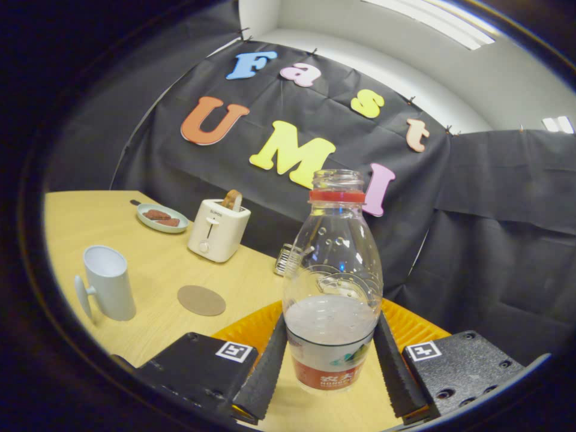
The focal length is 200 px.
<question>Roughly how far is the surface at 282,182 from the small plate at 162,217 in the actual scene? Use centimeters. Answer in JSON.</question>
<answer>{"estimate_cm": 53.2}</answer>
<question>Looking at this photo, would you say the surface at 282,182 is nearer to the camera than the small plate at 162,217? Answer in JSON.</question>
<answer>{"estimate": false}</answer>
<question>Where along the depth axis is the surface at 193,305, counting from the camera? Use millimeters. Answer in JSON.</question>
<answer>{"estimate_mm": 296}</answer>
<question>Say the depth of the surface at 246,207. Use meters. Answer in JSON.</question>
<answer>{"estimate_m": 0.850}</answer>
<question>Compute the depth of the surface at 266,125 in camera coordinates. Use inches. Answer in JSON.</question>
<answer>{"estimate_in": 34.0}</answer>
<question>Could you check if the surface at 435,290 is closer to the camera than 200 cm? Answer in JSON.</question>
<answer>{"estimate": true}</answer>
